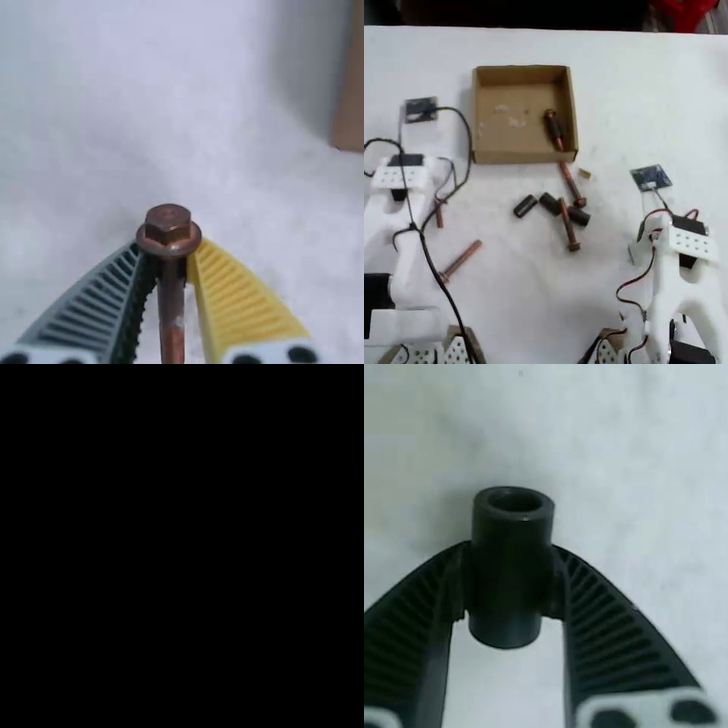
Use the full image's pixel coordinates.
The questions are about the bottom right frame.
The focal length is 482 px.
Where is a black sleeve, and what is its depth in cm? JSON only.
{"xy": [514, 523], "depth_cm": 11.7}
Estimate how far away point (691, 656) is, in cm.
17.3
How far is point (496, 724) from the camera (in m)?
0.171
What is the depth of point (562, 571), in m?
0.121
